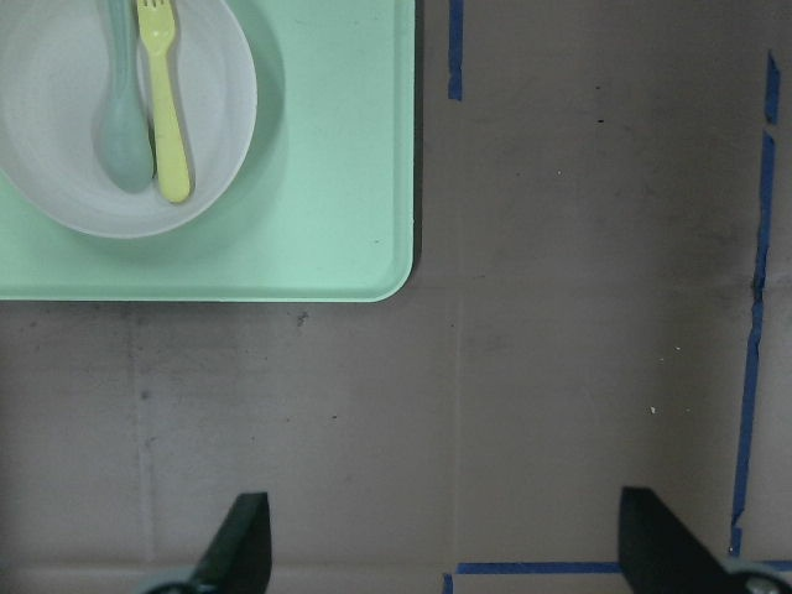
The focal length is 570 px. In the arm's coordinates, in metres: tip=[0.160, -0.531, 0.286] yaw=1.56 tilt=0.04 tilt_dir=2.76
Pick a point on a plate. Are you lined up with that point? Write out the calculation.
Plate: pixel (53, 40)
Spot straight below the gripper: (412, 348)
Error right in the picture: about -0.251 m
Error up in the picture: about 0.231 m
Picture right, in the arm's axes = (cos(yaw), sin(yaw)) = (cos(1.56), sin(1.56)) = (0.011, 1.000)
Picture up, in the arm's axes = (-sin(yaw), cos(yaw)) = (-1.000, 0.011)
Move = error right * picture right + error up * picture up = -0.251 * (0.011, 1.000) + 0.231 * (-1.000, 0.011) = (-0.234, -0.248) m
Goal = tip + move = (0.160, -0.531) + (-0.234, -0.248) = (-0.074, -0.779) m
Distance to move = sqrt((-0.234)^2 + (-0.248)^2) = 0.341 m
Lined up (within 0.02 m)? 0.341 >= 0.02, so no
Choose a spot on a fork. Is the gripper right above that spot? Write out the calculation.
Fork: pixel (157, 25)
Spot straight below the gripper: (412, 348)
Error right in the picture: about -0.174 m
Error up in the picture: about 0.237 m
Picture right, in the arm's axes = (cos(yaw), sin(yaw)) = (cos(1.56), sin(1.56)) = (0.011, 1.000)
Picture up, in the arm's axes = (-sin(yaw), cos(yaw)) = (-1.000, 0.011)
Move = error right * picture right + error up * picture up = -0.174 * (0.011, 1.000) + 0.237 * (-1.000, 0.011) = (-0.239, -0.171) m
Goal = tip + move = (0.160, -0.531) + (-0.239, -0.171) = (-0.079, -0.702) m
Distance to move = sqrt((-0.239)^2 + (-0.171)^2) = 0.294 m
Lined up (within 0.02 m)? 0.294 >= 0.02, so no
